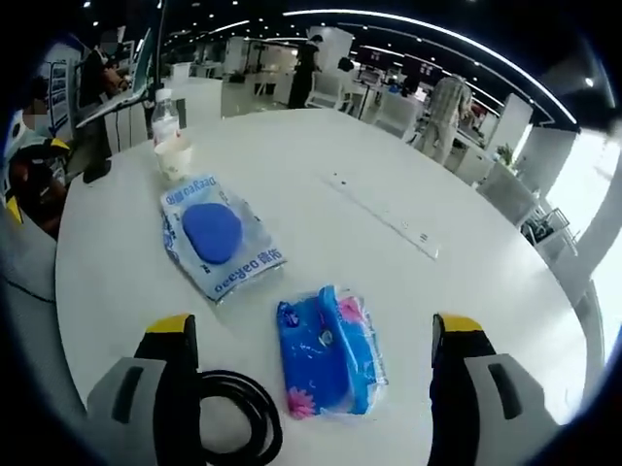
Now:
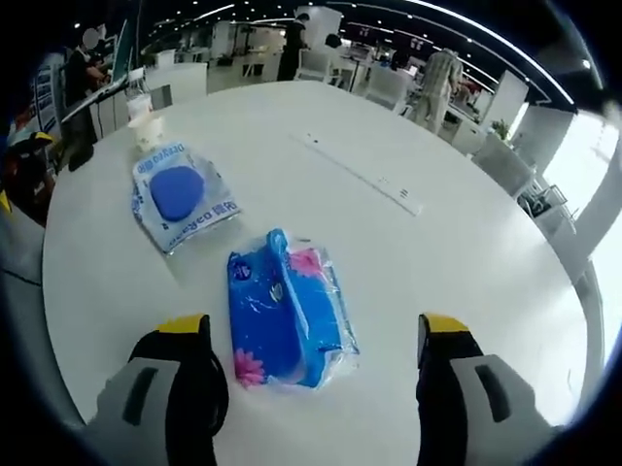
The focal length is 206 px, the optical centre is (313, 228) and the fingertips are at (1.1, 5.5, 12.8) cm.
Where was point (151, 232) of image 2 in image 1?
[190, 274]
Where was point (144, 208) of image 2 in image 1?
[178, 244]
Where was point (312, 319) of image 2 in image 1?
[358, 358]
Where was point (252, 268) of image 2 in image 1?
[299, 316]
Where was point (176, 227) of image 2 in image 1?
[219, 272]
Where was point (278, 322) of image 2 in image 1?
[328, 363]
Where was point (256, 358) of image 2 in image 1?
[307, 394]
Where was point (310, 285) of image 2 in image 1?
[352, 330]
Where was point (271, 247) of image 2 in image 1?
[323, 300]
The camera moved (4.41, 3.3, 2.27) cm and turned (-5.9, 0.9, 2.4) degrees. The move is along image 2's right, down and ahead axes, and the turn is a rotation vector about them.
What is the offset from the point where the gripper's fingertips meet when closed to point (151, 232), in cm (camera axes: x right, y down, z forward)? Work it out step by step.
In image 1: (190, 274)
Lens distortion: too large to triangulate
Depth by eye ≈ 18.2 cm
Right of the camera ≈ -18.7 cm
Down from the camera ≈ 0.4 cm
Offset = (right, down, depth) - fingertips = (-18.7, 0.4, 18.2) - (1.1, 5.5, 12.8) = (-19.8, -5.1, 5.4) cm
If I closed now, would that point be between the fingertips? no
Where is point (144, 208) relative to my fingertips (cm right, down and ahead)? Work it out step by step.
In image 1: (178, 244)
Lens distortion: too large to triangulate
Depth by eye ≈ 20.3 cm
Right of the camera ≈ -22.4 cm
Down from the camera ≈ -2.7 cm
Offset = (right, down, depth) - fingertips = (-22.4, -2.7, 20.3) - (1.1, 5.5, 12.8) = (-23.5, -8.2, 7.5) cm
If I closed now, would that point be between the fingertips? no
